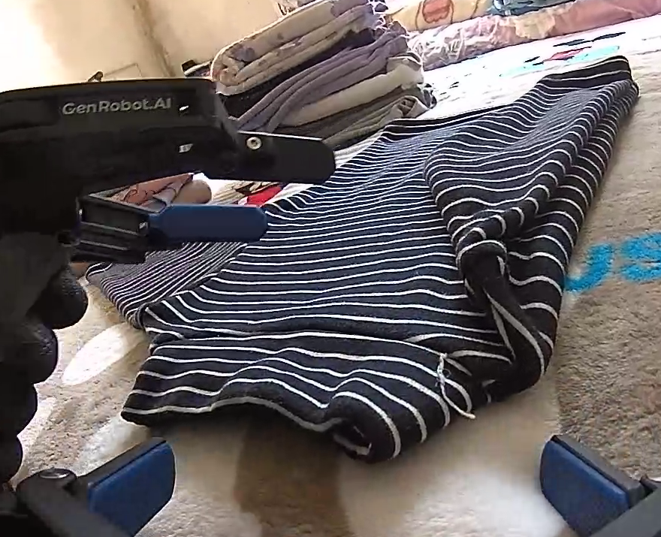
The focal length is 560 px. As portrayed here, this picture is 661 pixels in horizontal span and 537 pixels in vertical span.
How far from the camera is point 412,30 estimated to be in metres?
1.476

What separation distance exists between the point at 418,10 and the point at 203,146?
4.898ft

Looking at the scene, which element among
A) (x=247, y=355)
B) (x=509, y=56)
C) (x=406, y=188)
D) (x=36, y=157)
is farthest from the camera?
(x=509, y=56)

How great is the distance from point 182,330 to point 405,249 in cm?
11.7

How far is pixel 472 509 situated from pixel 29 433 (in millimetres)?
272

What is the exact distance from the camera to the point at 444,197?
0.881 ft

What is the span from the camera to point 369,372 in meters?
0.177

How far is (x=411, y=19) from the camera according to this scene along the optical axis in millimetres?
1478

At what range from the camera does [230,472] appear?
0.182m

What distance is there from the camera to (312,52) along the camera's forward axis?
71.6 cm

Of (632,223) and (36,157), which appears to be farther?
(632,223)

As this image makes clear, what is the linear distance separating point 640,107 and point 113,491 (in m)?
0.410

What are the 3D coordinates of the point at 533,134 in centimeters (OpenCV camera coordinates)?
(12.1, -8.3, 31.6)

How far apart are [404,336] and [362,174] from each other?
10.60 inches

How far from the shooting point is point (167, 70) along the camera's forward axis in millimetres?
2507

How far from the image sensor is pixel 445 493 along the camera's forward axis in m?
0.134

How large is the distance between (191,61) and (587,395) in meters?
2.605

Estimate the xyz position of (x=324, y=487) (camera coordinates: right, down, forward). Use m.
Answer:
(-0.002, 0.064, 0.156)

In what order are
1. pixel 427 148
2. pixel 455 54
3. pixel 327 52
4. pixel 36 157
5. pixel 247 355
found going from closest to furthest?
pixel 36 157
pixel 247 355
pixel 427 148
pixel 327 52
pixel 455 54

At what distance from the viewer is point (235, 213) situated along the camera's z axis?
261mm

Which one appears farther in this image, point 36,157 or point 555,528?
point 36,157

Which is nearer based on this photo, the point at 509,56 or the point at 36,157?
the point at 36,157

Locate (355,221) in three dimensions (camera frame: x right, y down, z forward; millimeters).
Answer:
(15, -28, 332)
